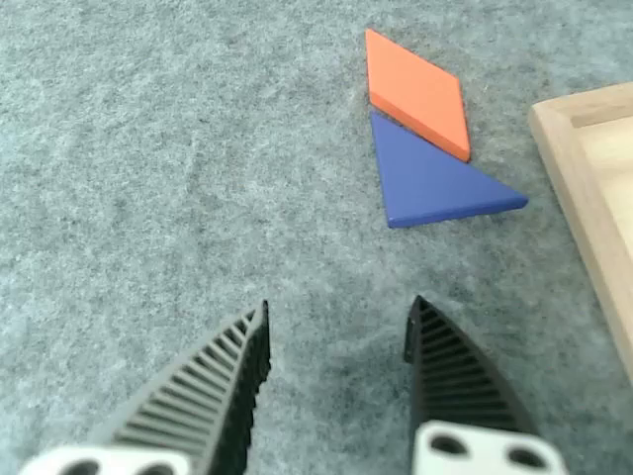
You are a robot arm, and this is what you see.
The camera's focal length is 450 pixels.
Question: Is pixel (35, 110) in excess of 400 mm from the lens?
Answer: Nope.

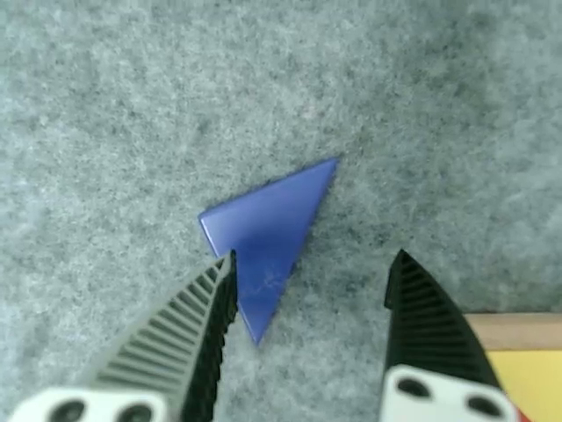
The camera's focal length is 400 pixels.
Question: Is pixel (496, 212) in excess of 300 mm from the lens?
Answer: Nope.

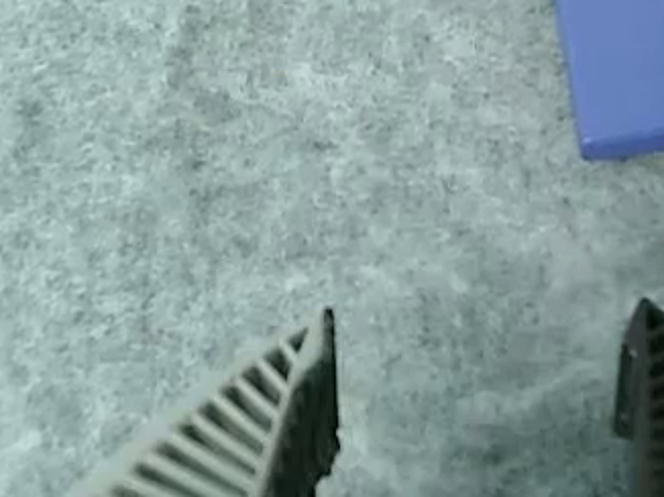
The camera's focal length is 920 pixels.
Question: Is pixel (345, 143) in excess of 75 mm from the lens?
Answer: Yep.

